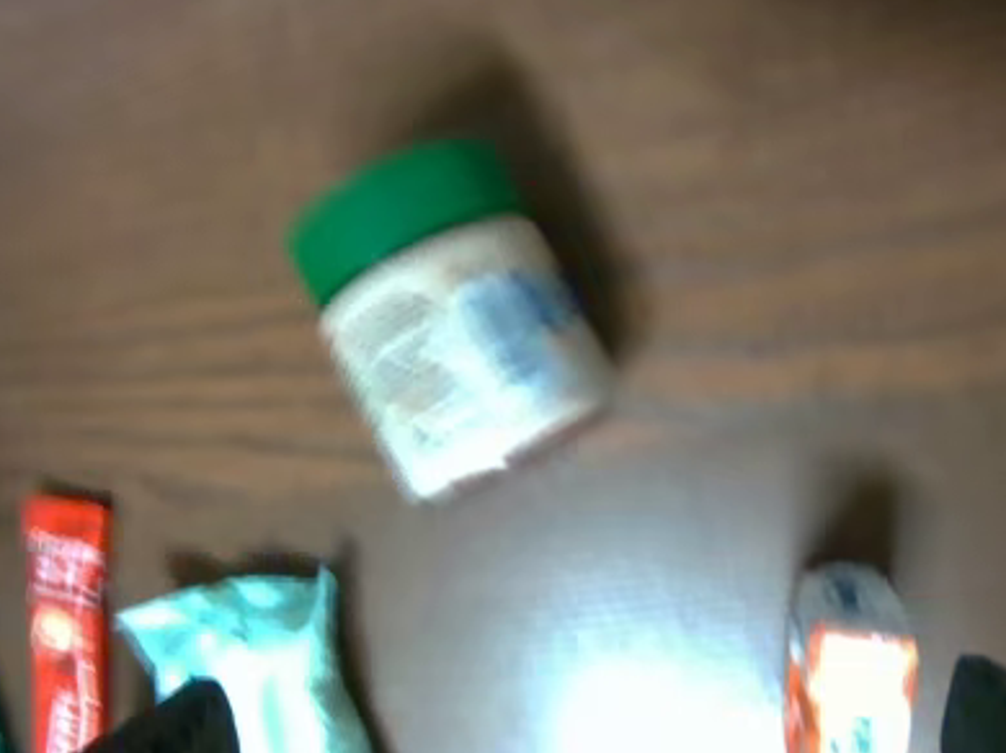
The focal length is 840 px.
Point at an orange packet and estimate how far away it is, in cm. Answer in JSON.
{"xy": [65, 519], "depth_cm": 31.3}
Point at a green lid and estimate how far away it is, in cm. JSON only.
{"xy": [437, 184], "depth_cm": 21.2}
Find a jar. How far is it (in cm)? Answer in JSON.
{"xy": [460, 339], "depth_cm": 20.9}
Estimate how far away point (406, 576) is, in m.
0.295
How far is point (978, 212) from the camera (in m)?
0.239
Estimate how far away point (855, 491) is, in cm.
25.8
